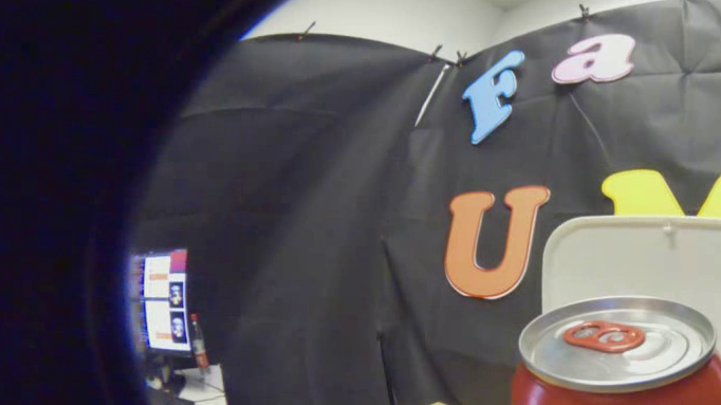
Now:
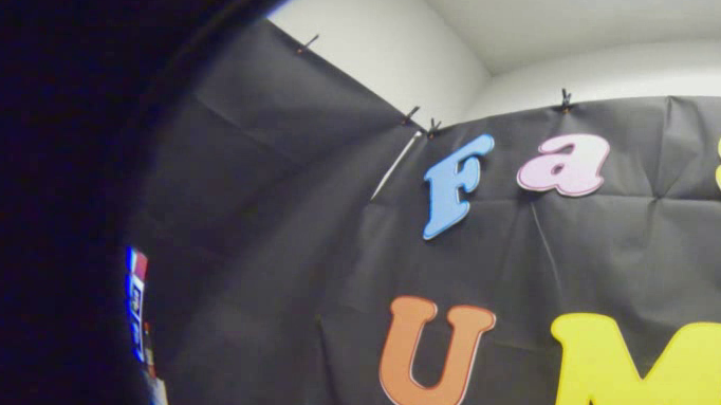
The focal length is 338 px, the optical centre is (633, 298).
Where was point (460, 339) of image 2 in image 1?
[518, 217]
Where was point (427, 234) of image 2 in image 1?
[475, 139]
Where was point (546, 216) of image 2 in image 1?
[584, 100]
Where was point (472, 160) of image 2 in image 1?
[506, 72]
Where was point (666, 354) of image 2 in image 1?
[711, 198]
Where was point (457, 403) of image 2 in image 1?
[520, 276]
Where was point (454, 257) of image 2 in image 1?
[503, 152]
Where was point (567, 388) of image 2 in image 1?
hidden
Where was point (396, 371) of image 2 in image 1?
[461, 262]
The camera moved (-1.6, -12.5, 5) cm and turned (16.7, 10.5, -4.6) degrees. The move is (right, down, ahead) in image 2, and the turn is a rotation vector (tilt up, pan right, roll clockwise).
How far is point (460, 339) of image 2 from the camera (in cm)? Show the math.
In image 1: (518, 217)
Lens distortion: too large to triangulate
Depth ≈ 65.6 cm
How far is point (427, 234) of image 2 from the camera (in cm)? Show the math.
In image 1: (475, 139)
Lens distortion: too large to triangulate
Depth ≈ 77.9 cm
